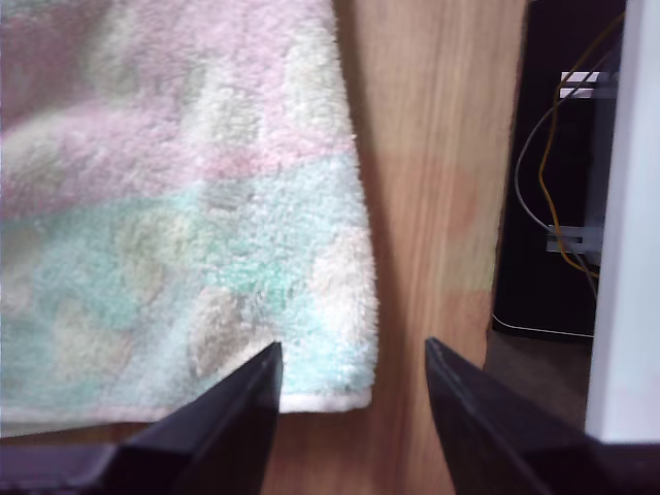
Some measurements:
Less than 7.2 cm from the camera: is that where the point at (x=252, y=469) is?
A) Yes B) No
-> B
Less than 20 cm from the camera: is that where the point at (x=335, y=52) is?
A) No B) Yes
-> B
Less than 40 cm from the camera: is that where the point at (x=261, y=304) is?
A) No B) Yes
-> B
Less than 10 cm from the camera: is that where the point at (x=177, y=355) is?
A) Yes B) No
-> B
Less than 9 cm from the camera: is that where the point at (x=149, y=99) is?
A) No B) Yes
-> A
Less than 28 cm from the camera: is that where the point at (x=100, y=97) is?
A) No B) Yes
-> B
